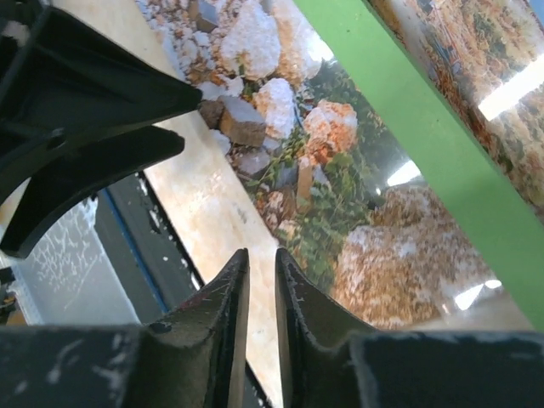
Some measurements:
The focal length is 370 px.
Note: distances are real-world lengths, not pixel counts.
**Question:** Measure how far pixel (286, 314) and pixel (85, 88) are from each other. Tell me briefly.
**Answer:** About 155 millimeters apart.

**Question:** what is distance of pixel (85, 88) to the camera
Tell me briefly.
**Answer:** Estimated at 179 millimeters.

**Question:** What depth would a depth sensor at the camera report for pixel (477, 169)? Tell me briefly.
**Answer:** Somewhere near 125 millimeters.

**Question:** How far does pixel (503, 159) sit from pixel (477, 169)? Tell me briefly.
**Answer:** Best guess: 24 millimeters.

